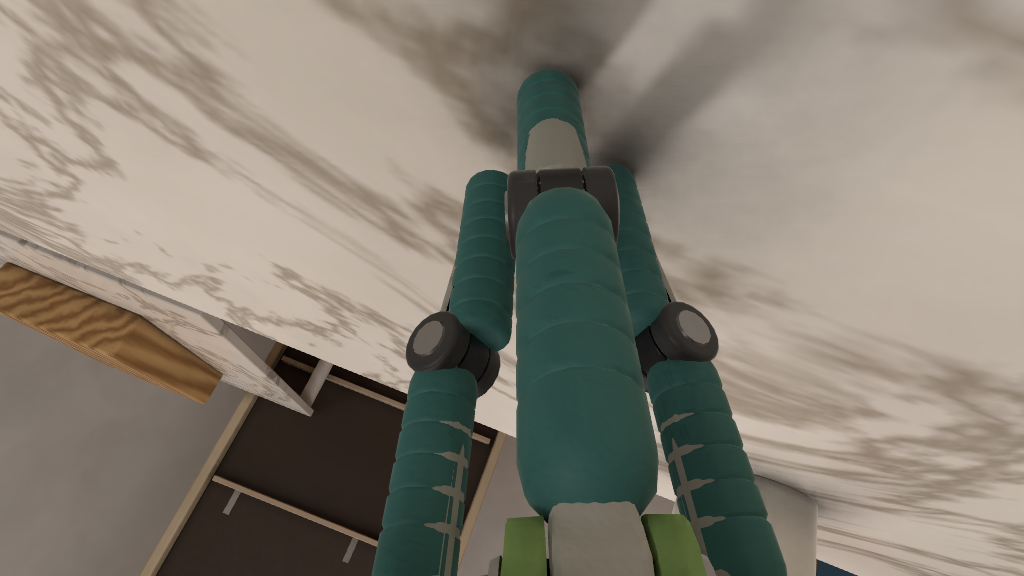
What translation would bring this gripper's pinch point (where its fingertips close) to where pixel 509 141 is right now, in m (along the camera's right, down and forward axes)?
(-0.010, -0.016, 0.019)

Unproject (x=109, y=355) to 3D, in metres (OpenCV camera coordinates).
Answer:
(-1.001, 0.168, 1.358)

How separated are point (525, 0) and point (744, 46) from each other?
43 mm

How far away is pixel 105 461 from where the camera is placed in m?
2.59

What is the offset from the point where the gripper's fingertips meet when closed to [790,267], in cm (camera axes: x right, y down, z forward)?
(6.8, 1.8, 2.3)

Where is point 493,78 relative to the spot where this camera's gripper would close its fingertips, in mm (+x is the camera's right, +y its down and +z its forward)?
(-13, -26, 1)

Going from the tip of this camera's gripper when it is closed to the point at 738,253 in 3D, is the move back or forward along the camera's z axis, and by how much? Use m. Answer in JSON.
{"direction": "forward", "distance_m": 0.026}

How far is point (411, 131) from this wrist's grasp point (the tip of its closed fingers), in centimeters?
5.4

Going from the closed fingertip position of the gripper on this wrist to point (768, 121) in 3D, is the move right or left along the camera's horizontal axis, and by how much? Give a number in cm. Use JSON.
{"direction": "right", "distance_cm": 4.4}

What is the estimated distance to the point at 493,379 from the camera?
114 millimetres

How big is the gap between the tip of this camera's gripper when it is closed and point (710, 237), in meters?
0.05

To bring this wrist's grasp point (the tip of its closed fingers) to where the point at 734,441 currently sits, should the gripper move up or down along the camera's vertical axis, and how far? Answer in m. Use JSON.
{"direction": "down", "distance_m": 0.050}

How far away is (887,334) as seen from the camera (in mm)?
163

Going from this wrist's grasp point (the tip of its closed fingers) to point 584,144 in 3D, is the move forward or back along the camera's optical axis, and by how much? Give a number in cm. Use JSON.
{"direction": "back", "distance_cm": 2.7}

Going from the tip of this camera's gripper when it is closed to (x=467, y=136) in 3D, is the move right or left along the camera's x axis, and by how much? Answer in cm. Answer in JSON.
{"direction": "left", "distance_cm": 2.1}

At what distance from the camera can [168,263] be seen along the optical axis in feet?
1.31

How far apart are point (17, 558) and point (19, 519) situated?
0.16 metres

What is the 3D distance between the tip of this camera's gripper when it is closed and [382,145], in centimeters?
6.8

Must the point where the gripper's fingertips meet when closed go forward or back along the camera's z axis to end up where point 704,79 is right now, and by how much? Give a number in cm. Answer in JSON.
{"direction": "back", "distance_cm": 1.9}

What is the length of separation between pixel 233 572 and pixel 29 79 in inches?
91.33
